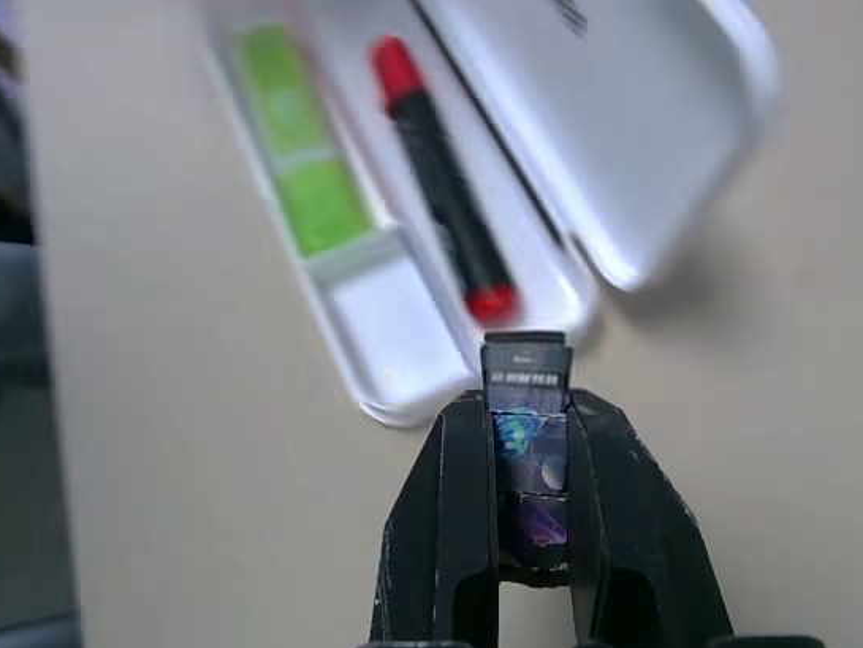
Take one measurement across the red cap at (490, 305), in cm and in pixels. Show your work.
Real size ≈ 1.6 cm
Endpoints: (470, 310), (518, 300)
Apparent size = √((518 − 470)² + (310 − 300)²) = 49 px
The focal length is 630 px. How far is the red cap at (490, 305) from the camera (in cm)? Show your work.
Depth = focal length × real size ÷ apparent size = 630 × 1.6 ÷ 49 = 20.6 cm
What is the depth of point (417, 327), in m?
0.207
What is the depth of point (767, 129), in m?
0.138
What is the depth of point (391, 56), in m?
0.237
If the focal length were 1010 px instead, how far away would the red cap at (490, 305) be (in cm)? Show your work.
Depth = focal length × real size ÷ apparent size = 1010 × 1.6 ÷ 49 = 33.0 cm
